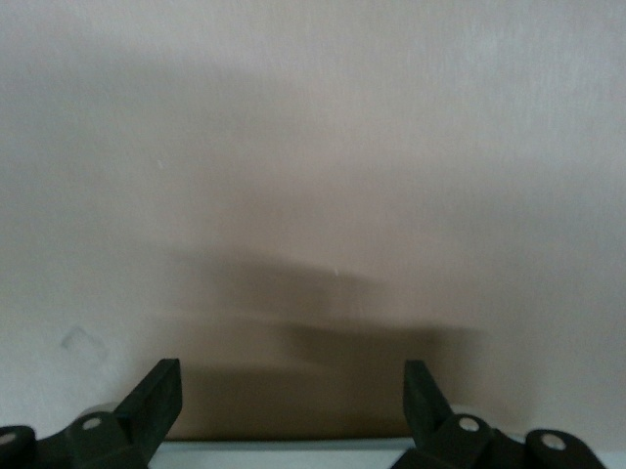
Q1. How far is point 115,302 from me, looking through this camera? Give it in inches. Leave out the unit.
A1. 8.0

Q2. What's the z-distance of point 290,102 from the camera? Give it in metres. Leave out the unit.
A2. 0.158

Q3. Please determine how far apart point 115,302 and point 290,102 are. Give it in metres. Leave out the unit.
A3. 0.141

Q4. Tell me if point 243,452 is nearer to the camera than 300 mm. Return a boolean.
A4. True

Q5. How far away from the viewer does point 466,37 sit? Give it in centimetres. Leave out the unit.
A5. 14.6

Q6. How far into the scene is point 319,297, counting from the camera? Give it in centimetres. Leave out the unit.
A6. 19.5

